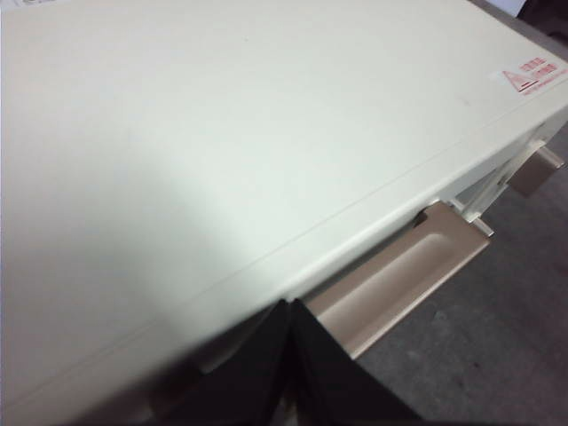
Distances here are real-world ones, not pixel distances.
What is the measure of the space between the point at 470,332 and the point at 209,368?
29.6cm

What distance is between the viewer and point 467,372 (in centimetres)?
32.9

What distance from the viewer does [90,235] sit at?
0.12 meters

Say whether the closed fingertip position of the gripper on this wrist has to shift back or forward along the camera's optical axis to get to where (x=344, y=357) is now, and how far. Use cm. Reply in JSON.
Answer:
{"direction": "back", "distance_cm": 3.9}

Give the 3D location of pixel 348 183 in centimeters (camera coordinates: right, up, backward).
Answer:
(2.1, 1.1, -14.8)

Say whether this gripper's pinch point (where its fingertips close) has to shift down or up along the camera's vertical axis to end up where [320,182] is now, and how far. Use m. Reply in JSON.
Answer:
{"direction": "up", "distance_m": 0.041}

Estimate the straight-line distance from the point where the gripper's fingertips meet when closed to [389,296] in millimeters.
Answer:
35

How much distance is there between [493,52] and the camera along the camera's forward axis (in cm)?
21.5

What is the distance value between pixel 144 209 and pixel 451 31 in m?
0.19

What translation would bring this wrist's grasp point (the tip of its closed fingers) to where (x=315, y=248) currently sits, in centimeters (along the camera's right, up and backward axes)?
(0.7, 1.8, -0.7)

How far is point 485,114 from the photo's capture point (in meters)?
0.18

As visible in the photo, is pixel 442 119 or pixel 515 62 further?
pixel 515 62

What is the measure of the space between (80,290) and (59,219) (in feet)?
0.09

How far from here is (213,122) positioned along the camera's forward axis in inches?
6.17

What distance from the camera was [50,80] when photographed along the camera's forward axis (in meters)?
0.16

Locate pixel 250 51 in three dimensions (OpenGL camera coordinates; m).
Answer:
(-0.018, 0.075, -0.187)

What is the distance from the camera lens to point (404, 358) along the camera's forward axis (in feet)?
1.08

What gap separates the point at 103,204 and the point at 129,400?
0.196 feet

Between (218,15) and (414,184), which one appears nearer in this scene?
(414,184)

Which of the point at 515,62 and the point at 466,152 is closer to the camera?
the point at 466,152

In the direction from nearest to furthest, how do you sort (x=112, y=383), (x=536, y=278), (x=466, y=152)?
(x=112, y=383) → (x=466, y=152) → (x=536, y=278)

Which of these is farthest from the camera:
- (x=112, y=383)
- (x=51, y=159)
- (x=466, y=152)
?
(x=466, y=152)

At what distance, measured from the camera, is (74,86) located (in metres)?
0.16

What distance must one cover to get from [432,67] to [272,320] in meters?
0.16

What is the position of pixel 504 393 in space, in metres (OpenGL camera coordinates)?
(0.171, -0.144, -0.324)

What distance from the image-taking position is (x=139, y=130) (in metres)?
0.15

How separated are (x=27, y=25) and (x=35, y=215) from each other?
0.11 metres
